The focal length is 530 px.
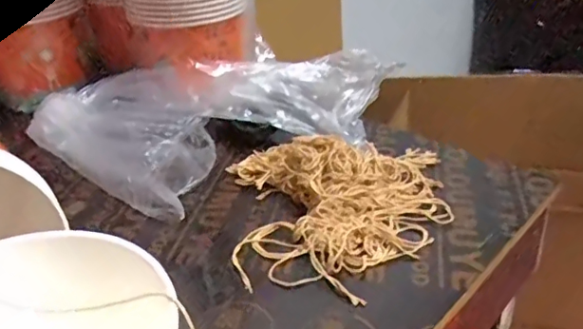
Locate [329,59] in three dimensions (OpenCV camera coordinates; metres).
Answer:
(0.053, -0.143, 0.726)

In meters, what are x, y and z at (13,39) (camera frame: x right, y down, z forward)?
(-0.403, -0.181, 0.771)

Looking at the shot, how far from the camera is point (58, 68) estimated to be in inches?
30.86

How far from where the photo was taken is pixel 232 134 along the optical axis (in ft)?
2.33

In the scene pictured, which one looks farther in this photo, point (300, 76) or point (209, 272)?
point (300, 76)

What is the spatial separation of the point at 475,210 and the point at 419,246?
3.05 inches

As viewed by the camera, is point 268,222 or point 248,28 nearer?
point 268,222

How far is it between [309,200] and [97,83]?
1.317 feet

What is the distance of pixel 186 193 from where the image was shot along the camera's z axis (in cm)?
58.7

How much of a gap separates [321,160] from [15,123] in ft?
1.74

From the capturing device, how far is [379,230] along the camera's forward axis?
19.33 inches

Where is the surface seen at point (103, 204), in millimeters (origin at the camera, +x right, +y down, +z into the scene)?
(-203, 44, 576)

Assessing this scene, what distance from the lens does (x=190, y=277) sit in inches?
18.25

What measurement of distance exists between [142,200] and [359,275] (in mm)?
247

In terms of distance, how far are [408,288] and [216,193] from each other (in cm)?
23.8

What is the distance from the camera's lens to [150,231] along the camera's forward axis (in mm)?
533

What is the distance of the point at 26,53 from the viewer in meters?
0.78

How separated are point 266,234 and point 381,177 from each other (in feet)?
0.44

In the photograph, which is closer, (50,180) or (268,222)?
(268,222)

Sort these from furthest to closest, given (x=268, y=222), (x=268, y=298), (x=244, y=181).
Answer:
(x=244, y=181) > (x=268, y=222) > (x=268, y=298)

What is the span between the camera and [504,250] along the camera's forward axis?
1.538ft

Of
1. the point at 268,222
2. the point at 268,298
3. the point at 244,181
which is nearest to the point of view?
the point at 268,298

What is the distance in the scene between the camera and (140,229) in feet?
1.76
